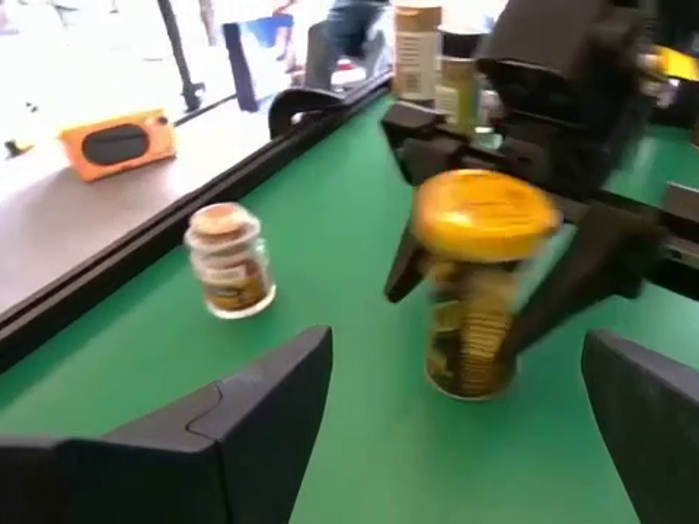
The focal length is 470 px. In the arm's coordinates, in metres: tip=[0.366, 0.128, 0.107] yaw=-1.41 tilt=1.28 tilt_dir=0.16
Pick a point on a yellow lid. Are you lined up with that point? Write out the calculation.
Yellow lid: pixel (487, 219)
Going straight down, the gripper lands: below the image
Gap right in the image ~ 0.016 m
Gap up in the image ~ 0.080 m
Image right, in the arm's axes = (cos(yaw), sin(yaw)) = (cos(-1.41), sin(-1.41)) = (0.160, -0.987)
Image up, in the arm's axes = (-sin(yaw), cos(yaw)) = (0.987, 0.160)
Move = gap right * image right + gap up * image up = 0.016 * (0.160, -0.987) + 0.080 * (0.987, 0.160) = (0.082, -0.003) m
Goal = tip + move = (0.366, 0.128) + (0.082, -0.003) = (0.448, 0.125) m
Length of the move = sqrt(0.082**2 + (-0.003)**2) = 0.082 m
Lined up (within 0.02 m)? 0.082 >= 0.02, so no
